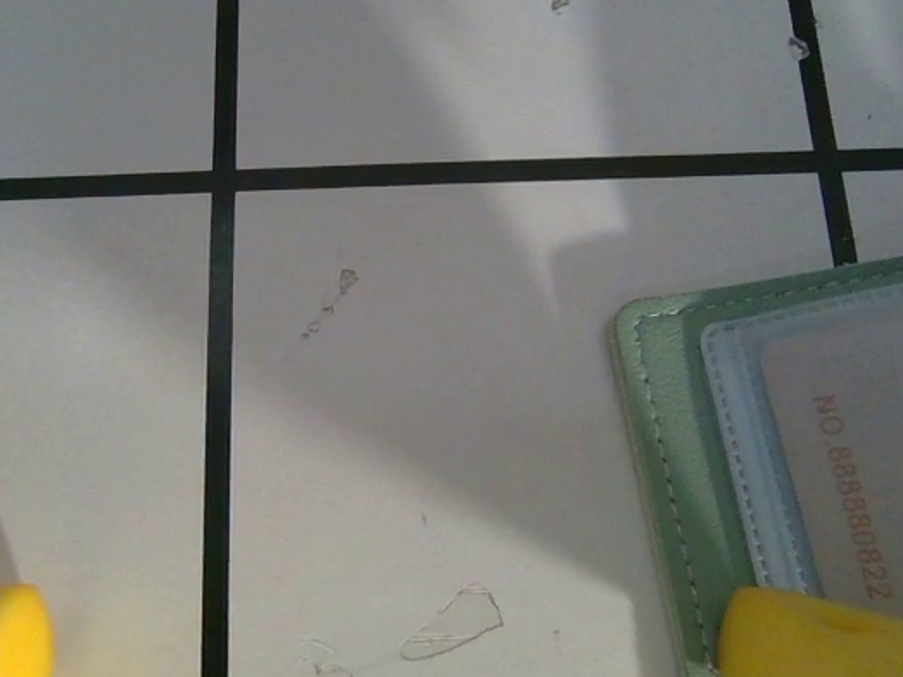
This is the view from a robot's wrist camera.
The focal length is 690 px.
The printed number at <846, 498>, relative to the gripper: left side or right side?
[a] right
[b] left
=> a
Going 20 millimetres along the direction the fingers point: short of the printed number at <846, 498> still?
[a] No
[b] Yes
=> a
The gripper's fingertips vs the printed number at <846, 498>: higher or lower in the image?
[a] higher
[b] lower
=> b
